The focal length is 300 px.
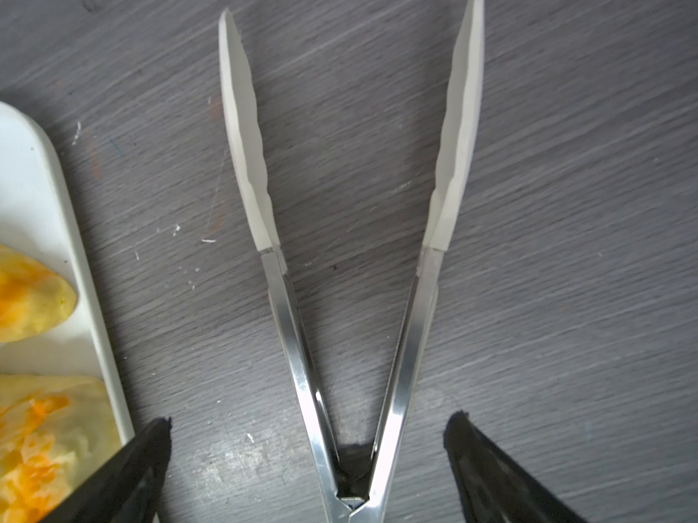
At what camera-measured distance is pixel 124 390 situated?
144mm

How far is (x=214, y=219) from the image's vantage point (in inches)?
5.55

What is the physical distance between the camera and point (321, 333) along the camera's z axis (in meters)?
0.145

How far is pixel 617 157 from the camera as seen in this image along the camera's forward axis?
143 mm

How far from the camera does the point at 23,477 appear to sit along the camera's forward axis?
0.100 m

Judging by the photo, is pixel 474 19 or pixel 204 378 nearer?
pixel 474 19

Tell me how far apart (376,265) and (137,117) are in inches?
5.47

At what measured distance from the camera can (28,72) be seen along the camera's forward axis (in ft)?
0.443

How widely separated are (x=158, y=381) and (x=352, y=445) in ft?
0.347

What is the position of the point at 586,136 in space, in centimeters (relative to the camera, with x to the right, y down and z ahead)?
(10.0, -5.0, 14.2)

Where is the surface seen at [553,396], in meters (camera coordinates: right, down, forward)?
(0.092, 0.058, 0.147)

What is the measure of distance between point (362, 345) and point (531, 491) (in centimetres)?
8.4

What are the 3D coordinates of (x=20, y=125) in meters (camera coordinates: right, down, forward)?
(-0.167, -0.066, 0.130)

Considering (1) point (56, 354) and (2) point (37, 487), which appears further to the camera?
(1) point (56, 354)

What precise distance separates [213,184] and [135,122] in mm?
51

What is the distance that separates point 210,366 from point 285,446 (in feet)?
0.179

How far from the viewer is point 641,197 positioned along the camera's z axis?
14.4 cm

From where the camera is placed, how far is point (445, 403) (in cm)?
14.7

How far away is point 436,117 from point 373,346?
104 mm

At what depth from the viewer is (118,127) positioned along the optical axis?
137mm

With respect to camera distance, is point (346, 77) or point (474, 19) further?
point (346, 77)
